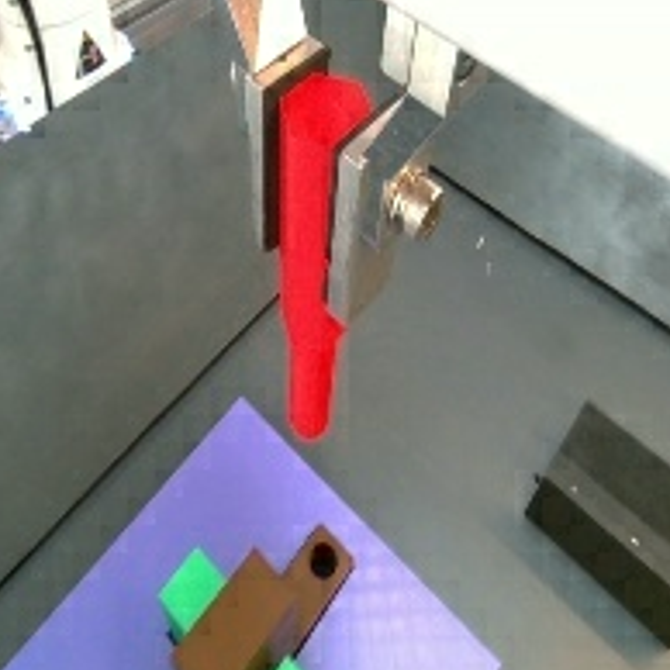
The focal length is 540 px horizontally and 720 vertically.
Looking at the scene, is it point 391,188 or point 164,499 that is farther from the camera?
point 164,499

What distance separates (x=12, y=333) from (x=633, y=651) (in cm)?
49.9

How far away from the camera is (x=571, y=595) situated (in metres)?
0.43

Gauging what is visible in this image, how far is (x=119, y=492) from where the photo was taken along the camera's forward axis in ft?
1.43

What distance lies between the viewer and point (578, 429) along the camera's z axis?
47.5 centimetres

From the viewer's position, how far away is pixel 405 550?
1.420ft

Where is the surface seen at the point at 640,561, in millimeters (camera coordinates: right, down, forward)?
(213, 119, 394)

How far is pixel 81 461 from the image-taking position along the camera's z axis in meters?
0.42

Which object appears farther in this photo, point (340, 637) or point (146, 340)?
point (146, 340)

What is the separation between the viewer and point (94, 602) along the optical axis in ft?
1.10

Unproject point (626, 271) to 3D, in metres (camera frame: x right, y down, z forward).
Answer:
(0.297, -0.048, 0.583)

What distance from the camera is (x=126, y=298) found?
1.478 ft

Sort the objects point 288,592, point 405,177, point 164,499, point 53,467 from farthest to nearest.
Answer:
1. point 53,467
2. point 164,499
3. point 288,592
4. point 405,177

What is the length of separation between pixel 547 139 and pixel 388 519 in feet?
1.21

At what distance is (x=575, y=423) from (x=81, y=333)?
1.374ft

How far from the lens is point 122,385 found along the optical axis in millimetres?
447

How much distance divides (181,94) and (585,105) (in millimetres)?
472

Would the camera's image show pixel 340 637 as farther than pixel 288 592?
Yes

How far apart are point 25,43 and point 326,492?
1.486ft

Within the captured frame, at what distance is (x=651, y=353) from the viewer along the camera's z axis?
0.56 meters

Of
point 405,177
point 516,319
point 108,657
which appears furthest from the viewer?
point 516,319

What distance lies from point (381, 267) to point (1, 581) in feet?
1.29

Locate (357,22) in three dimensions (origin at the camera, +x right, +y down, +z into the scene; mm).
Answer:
(24, -259, 611)
